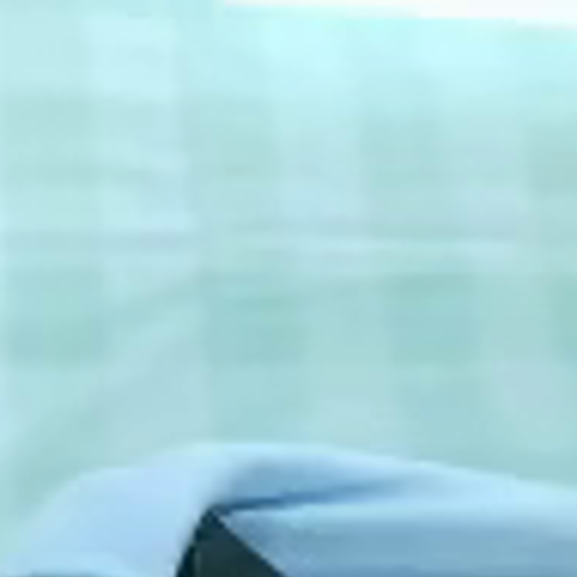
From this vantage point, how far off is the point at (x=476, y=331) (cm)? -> 60.7 cm.
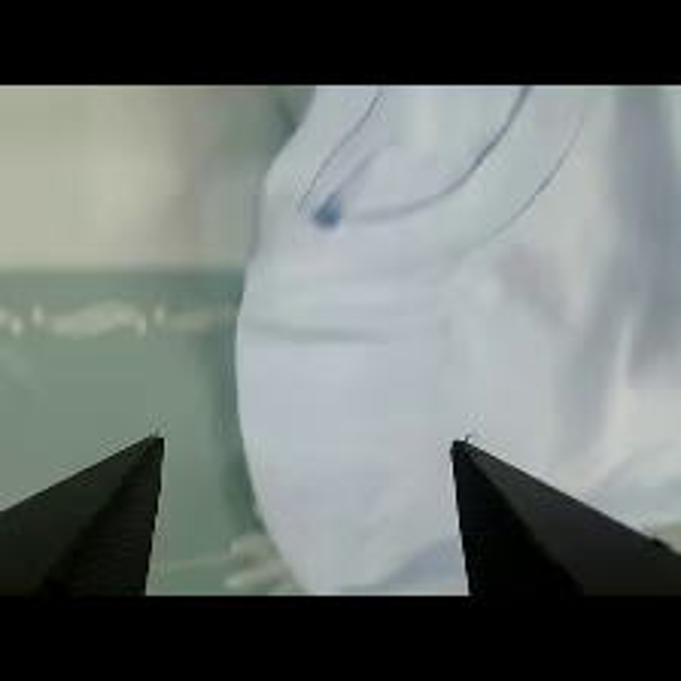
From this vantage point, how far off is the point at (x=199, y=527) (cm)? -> 28.4 cm.
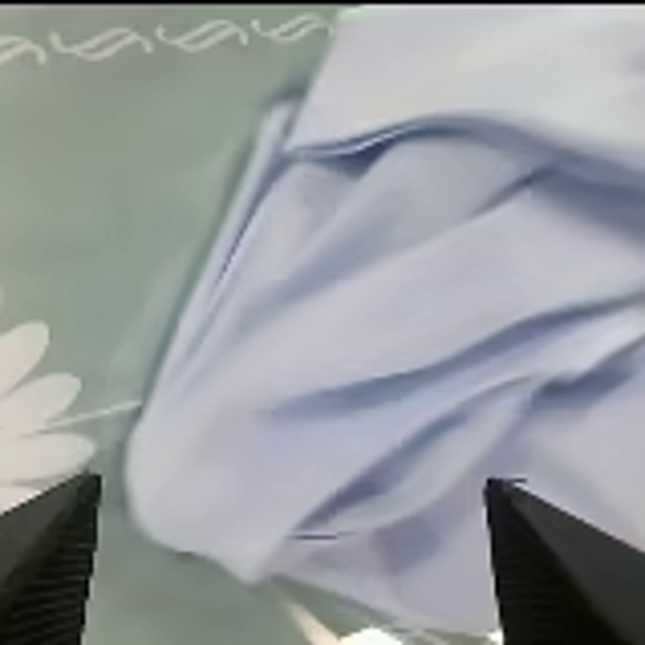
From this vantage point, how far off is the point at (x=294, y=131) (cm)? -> 34.8 cm.
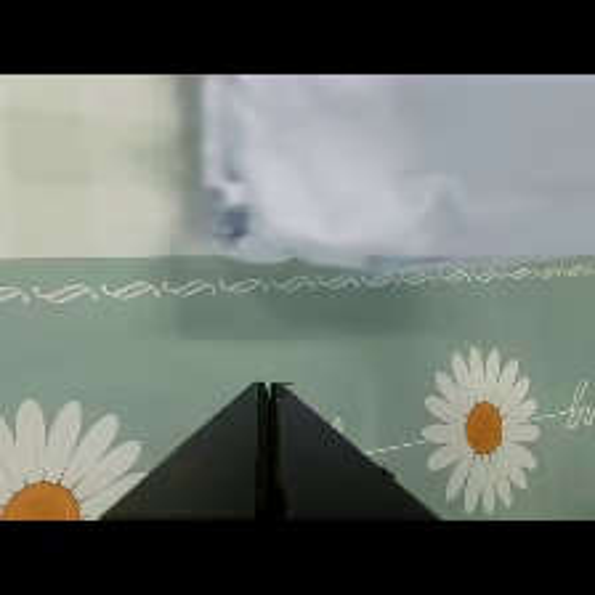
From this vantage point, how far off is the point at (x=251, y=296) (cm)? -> 39.1 cm.
